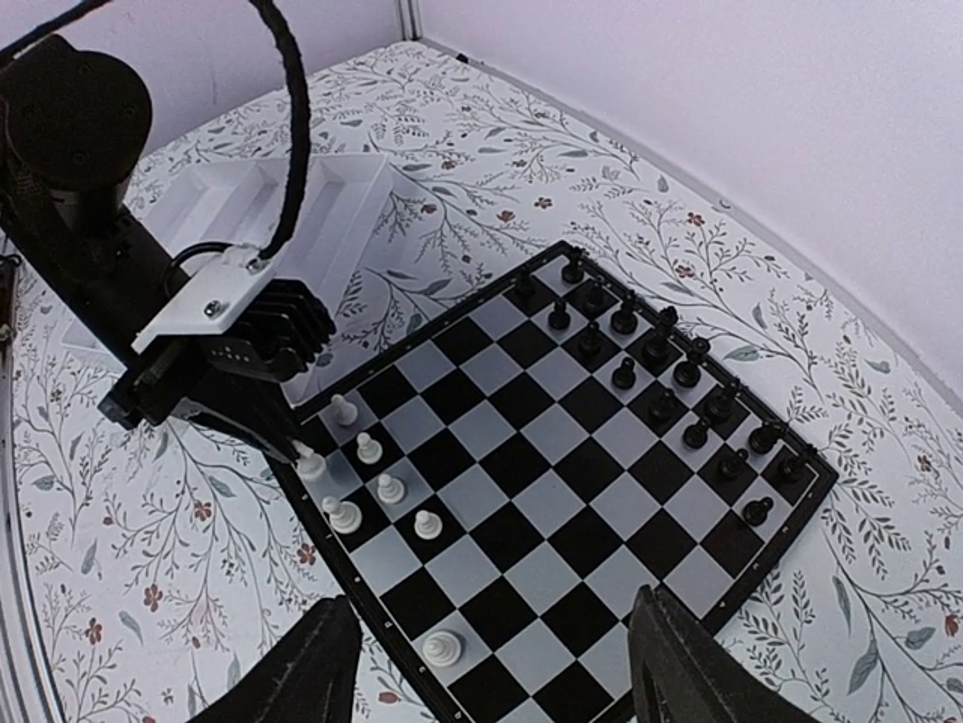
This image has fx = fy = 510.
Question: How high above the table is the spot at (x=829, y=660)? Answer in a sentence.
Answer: Its height is 0 millimetres.

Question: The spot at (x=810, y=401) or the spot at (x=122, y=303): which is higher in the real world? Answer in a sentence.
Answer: It's the spot at (x=122, y=303).

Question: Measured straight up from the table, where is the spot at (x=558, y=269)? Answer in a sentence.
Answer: It's 16 millimetres up.

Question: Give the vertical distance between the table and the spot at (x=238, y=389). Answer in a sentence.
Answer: Its height is 113 millimetres.

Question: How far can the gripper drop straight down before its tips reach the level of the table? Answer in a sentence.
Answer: The drop is 197 millimetres.

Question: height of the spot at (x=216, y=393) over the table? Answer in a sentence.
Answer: Its height is 121 millimetres.

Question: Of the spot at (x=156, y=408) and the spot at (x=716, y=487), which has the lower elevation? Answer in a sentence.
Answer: It's the spot at (x=716, y=487).

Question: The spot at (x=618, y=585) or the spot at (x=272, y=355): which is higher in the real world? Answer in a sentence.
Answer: It's the spot at (x=272, y=355).

